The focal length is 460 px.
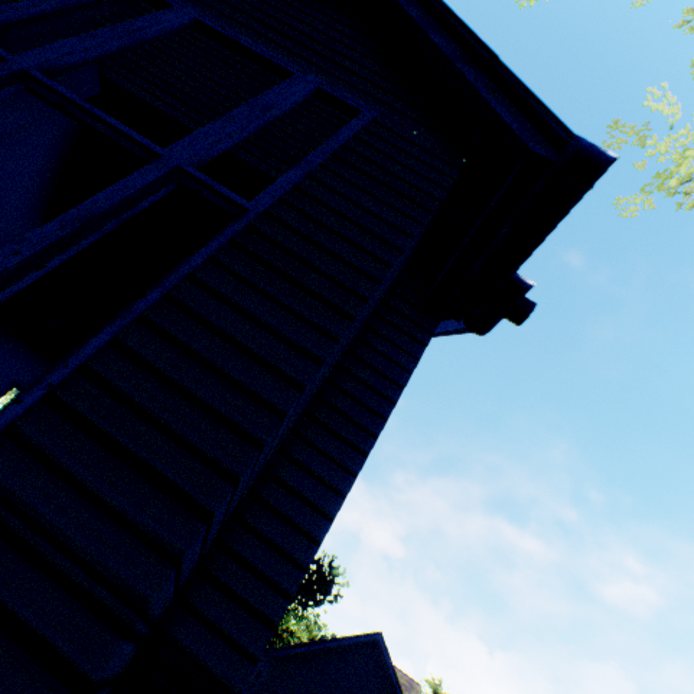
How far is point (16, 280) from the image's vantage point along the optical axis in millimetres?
1971

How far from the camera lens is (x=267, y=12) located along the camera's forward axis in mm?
4053

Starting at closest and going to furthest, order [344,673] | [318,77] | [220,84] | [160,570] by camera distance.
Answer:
[160,570] → [318,77] → [220,84] → [344,673]

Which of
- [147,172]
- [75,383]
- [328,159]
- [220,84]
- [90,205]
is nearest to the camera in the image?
[75,383]

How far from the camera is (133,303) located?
2.10m

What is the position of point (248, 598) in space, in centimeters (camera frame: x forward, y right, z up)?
(261, -55, -138)

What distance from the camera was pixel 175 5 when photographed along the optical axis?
3.64 meters

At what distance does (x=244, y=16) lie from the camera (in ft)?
12.7

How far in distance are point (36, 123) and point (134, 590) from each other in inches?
500

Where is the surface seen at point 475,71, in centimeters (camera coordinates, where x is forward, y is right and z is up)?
(329, 92, 200)

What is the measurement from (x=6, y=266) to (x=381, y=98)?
10.1 ft

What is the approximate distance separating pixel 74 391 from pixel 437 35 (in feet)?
11.7

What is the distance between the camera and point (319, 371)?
227 cm

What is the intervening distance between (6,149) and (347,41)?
32.8 ft

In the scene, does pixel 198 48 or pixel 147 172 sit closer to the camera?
pixel 147 172

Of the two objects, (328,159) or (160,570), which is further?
(328,159)

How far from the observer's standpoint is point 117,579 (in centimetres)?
151

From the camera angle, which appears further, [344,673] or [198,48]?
[344,673]

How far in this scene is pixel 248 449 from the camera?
187 cm

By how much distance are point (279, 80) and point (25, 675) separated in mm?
6143

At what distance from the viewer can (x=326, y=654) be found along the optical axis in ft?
97.7

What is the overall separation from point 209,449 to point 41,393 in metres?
0.68

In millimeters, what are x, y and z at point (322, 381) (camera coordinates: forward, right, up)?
(3090, -172, -222)
